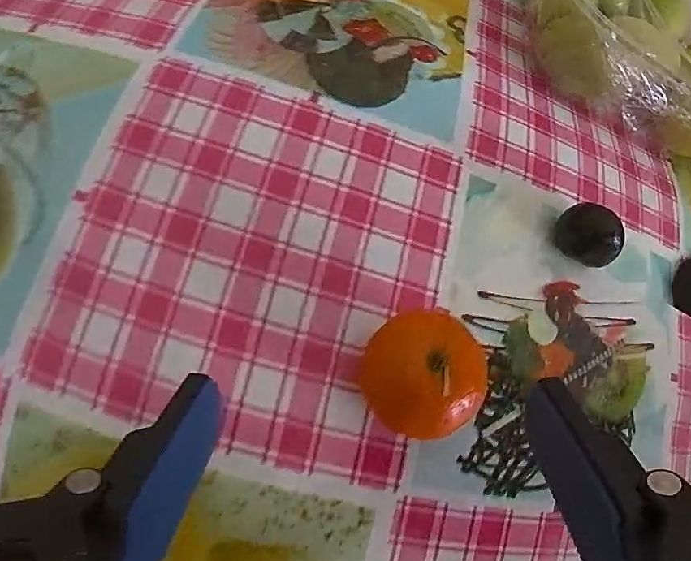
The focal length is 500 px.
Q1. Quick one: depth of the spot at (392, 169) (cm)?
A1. Roughly 17.9cm

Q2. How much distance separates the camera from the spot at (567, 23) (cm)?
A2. Roughly 17.9cm

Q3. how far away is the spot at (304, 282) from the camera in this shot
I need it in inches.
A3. Roughly 6.3in

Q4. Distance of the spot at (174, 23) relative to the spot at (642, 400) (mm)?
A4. Roughly 248mm

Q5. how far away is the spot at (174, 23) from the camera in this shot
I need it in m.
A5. Roughly 0.174m

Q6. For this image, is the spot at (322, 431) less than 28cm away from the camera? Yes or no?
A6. Yes

